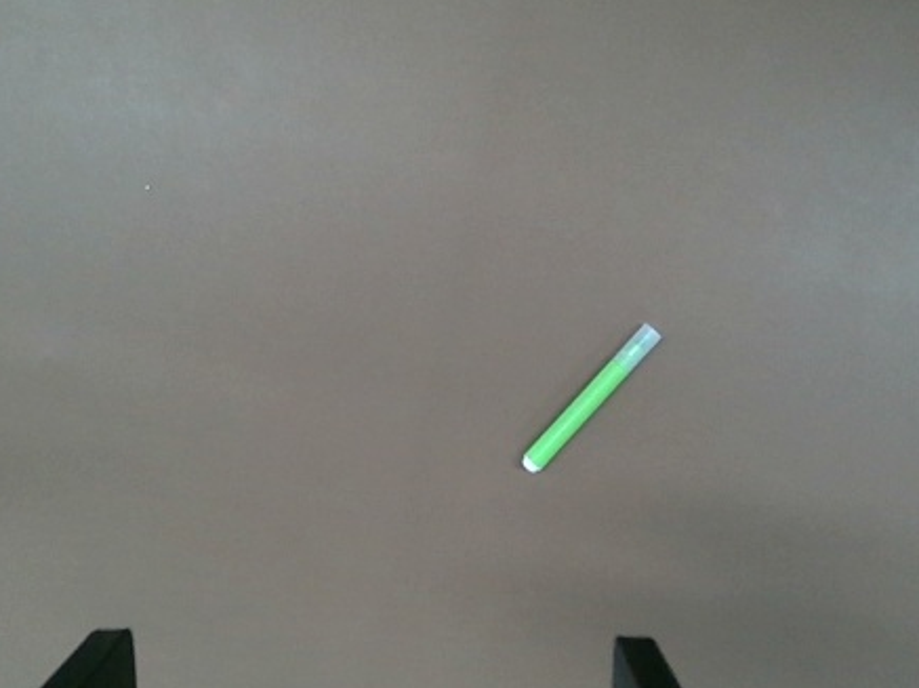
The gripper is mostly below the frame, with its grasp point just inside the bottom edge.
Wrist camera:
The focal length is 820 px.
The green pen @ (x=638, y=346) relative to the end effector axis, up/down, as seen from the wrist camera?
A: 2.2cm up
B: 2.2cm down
A
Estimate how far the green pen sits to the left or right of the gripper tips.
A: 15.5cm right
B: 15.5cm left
A
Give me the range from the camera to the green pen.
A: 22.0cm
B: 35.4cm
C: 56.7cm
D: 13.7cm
C
